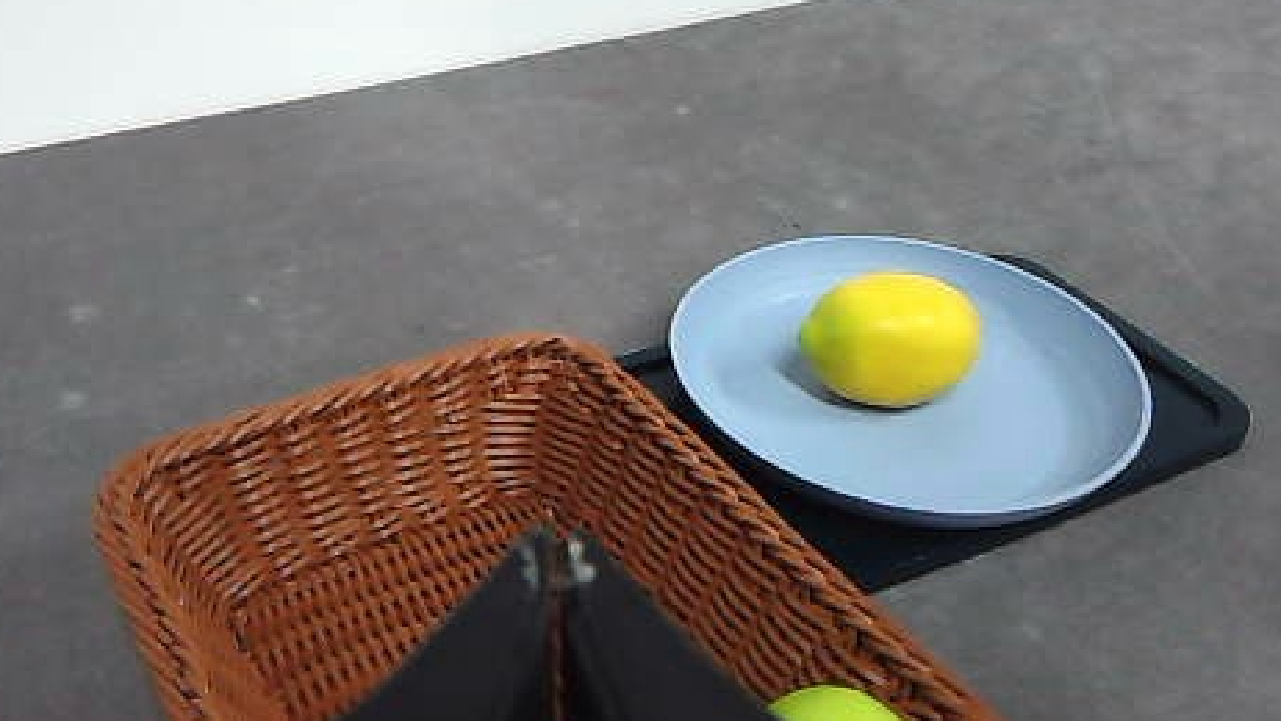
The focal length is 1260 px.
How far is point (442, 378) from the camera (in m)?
0.483
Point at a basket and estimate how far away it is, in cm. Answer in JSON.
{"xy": [292, 539], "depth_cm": 46.2}
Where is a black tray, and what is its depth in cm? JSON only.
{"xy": [1196, 414], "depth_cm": 55.9}
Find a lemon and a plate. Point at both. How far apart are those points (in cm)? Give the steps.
Lemon: at (888, 336), depth: about 52.2 cm
Plate: at (1049, 414), depth: about 55.2 cm
Difference in the image plane: about 8.5 cm
Depth difference = 55.2 - 52.2 = 3.0 cm
Total distance = sqrt(difference in the image plane^2 + depth difference^2) = sqrt(8.5^2 + 3.0^2) = 9.0 cm
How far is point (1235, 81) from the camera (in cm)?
87.1
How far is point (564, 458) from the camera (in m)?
0.493
